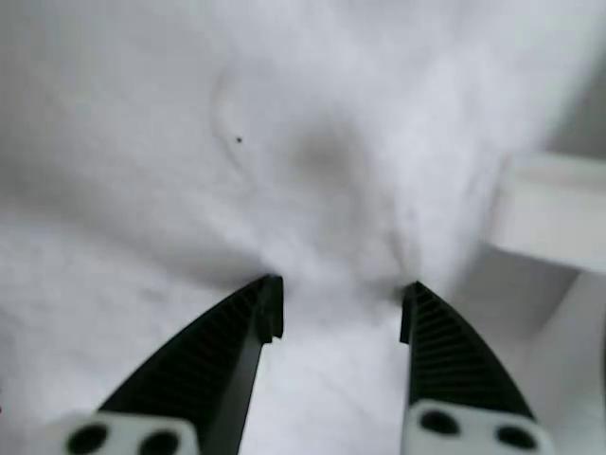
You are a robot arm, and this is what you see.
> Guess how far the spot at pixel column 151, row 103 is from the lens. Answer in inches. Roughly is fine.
4 inches
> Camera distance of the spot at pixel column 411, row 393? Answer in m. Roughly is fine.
0.08 meters
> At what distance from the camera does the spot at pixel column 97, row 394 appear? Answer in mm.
159 millimeters
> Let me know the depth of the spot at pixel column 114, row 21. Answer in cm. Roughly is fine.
8 centimeters
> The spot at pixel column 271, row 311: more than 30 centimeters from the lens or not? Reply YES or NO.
NO
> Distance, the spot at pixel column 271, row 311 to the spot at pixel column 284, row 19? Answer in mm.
73 millimeters
